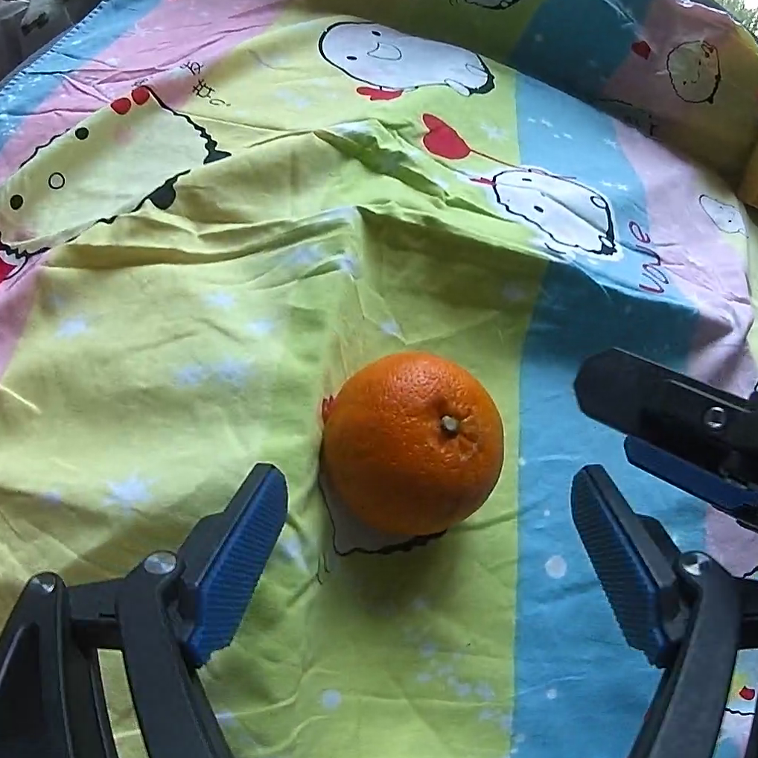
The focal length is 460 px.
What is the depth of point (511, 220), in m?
0.253
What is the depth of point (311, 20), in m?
0.334
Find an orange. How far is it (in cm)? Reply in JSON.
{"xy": [415, 431], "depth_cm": 13.5}
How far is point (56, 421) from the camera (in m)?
0.126
